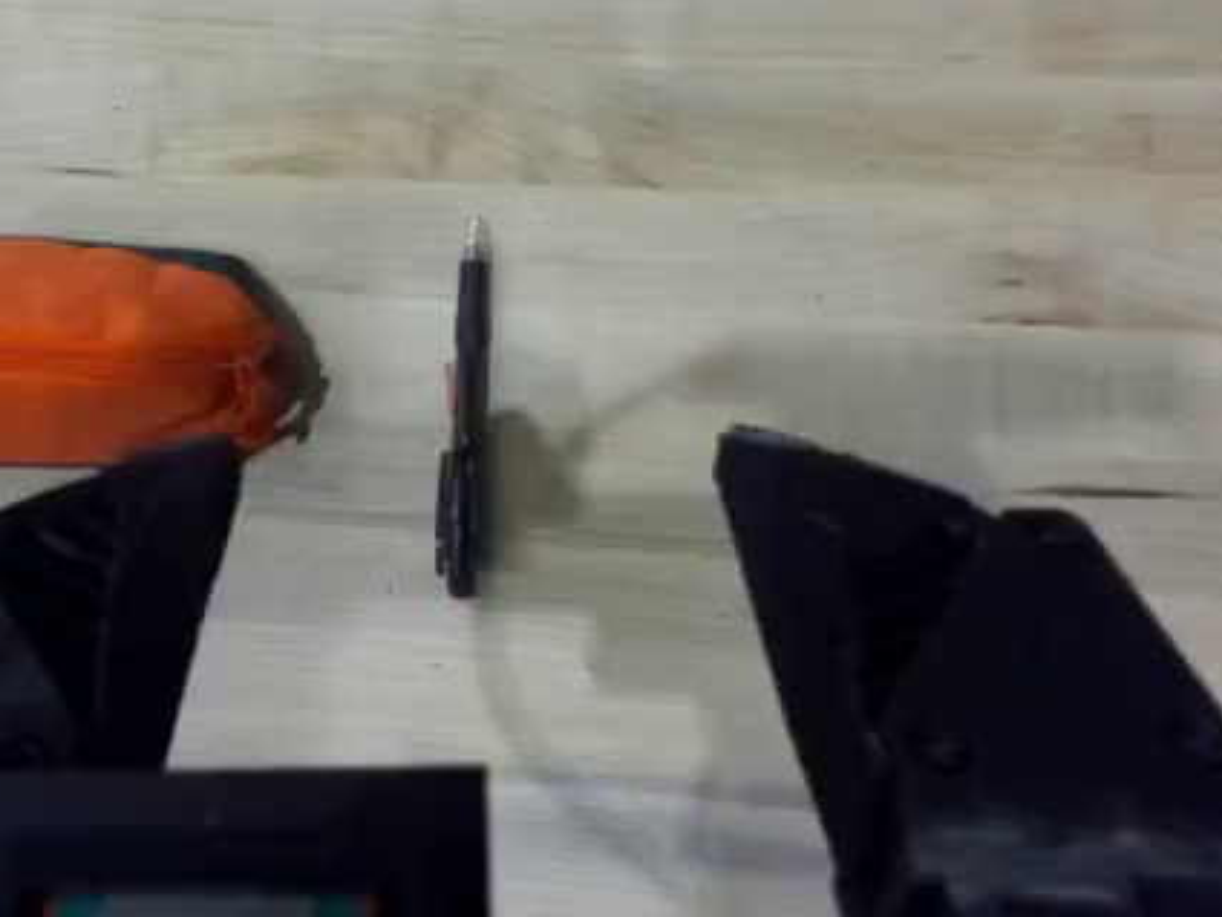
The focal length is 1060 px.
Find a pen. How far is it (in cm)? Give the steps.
Location: (462, 465)
Opposite edges: (459, 598), (469, 232)
Size in pixels = √((469 − 459)² + (598 − 232)²) = 366 px
Physical size ≈ 13.9 cm
Distance from the camera = focal length × physical size ÷ size in pixels = 1060 × 13.9 ÷ 366 = 40.3 cm
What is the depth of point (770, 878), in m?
0.381
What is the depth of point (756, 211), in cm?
39.4
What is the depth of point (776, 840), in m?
0.382
